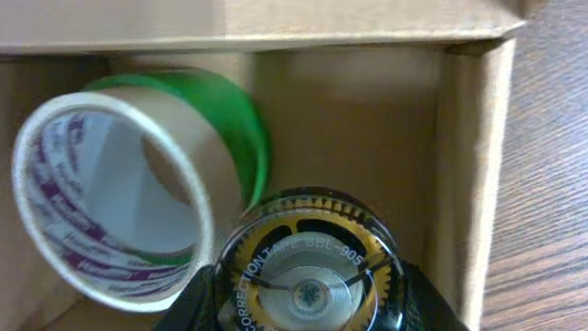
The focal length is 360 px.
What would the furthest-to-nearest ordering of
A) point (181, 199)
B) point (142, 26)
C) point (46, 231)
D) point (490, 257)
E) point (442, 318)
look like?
point (181, 199), point (490, 257), point (46, 231), point (142, 26), point (442, 318)

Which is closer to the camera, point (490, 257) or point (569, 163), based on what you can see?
point (569, 163)

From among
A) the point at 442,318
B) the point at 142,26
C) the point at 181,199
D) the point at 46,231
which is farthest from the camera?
the point at 181,199

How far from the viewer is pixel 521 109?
0.153m

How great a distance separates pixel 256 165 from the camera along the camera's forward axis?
0.175 m

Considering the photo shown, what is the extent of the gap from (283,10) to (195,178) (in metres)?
0.070

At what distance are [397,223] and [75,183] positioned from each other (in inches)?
6.09

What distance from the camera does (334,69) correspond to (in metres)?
0.173

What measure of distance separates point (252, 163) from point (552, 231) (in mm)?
145

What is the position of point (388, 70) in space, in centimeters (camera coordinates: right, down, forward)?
(4.5, -4.5, 16.5)

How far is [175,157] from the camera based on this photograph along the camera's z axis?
0.125 meters

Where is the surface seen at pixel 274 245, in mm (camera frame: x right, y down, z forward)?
(-4, 18, 80)

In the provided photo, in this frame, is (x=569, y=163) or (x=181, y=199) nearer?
(x=569, y=163)

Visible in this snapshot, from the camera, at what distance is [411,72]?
162 millimetres

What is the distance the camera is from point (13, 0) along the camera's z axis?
0.348 feet

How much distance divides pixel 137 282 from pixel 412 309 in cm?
12.9

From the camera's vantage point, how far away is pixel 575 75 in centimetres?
14.3

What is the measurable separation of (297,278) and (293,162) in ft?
0.391

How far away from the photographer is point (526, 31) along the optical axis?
0.143 metres

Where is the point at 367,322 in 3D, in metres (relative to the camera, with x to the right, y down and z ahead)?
(0.015, 0.033, 0.075)

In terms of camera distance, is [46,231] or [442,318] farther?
[46,231]

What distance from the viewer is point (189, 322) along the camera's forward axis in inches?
2.56

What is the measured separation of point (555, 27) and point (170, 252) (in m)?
0.198
